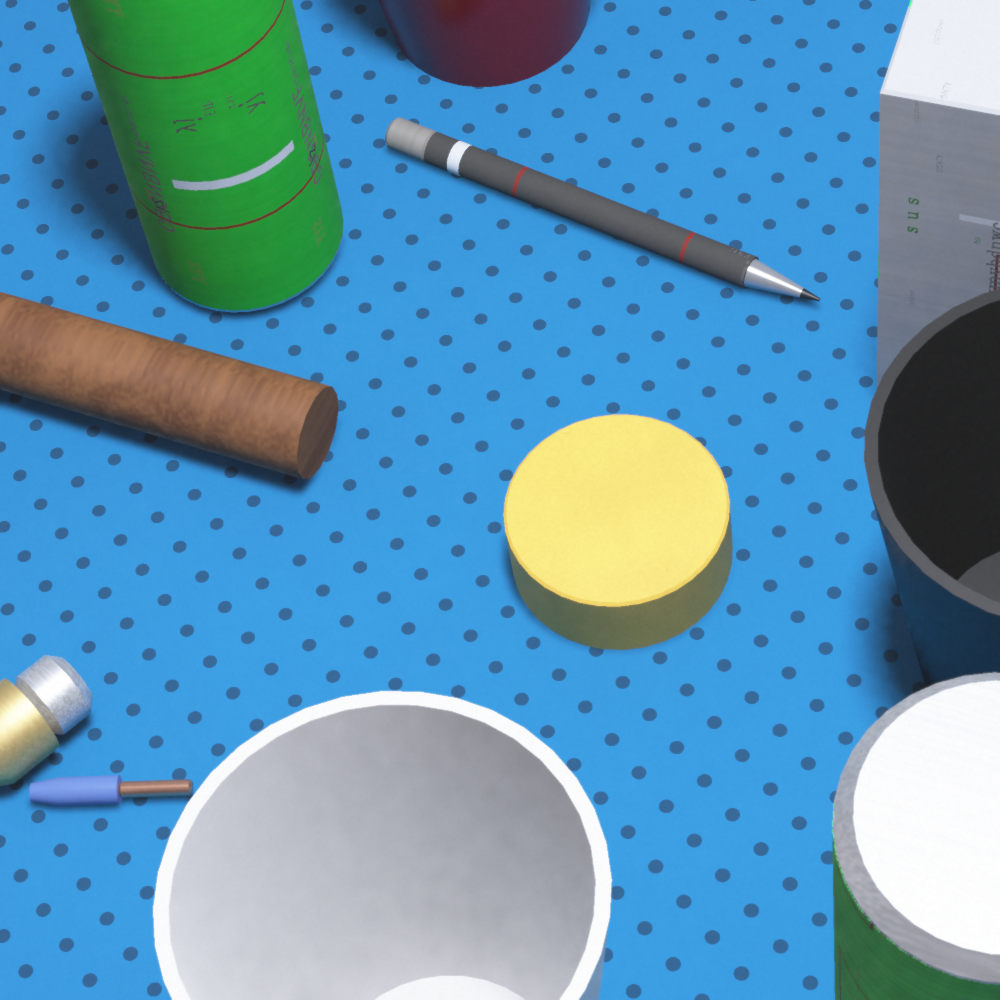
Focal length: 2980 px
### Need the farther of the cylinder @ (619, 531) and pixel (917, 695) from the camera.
The cylinder @ (619, 531).

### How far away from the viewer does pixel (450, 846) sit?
64.6 cm.

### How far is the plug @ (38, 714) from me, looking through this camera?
72.1 cm.

